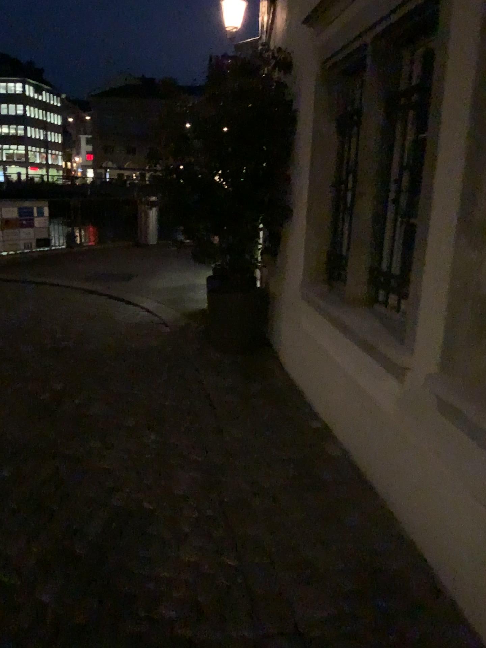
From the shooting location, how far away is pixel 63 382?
12.6 ft

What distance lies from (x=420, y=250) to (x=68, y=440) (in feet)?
6.73

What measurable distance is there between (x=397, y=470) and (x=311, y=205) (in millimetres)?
2238

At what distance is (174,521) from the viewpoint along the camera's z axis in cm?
224

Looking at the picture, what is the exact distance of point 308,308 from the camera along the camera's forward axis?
12.0 feet

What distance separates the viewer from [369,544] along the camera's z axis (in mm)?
2107

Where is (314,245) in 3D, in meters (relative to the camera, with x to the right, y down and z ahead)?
(0.52, -0.52, 3.90)

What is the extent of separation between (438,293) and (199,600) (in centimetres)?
134

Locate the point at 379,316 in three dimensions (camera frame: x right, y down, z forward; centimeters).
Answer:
(70, 0, 273)

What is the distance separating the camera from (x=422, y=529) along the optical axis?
2008 mm

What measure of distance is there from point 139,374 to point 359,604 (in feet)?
8.61

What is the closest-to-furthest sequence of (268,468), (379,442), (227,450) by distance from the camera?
1. (379,442)
2. (268,468)
3. (227,450)

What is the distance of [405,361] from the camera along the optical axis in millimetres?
2219

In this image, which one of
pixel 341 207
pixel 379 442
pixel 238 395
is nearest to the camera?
pixel 379 442

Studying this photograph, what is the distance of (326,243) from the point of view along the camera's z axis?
3.71 m

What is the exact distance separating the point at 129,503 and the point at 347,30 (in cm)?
273

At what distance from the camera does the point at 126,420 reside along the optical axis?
322cm

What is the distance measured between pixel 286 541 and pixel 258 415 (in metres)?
1.31

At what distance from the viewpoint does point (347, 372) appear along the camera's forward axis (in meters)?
2.88

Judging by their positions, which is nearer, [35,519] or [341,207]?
[35,519]

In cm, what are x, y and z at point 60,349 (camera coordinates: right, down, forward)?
(-157, 28, 466)

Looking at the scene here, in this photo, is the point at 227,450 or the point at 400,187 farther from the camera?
the point at 227,450

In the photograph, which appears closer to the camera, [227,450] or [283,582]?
[283,582]
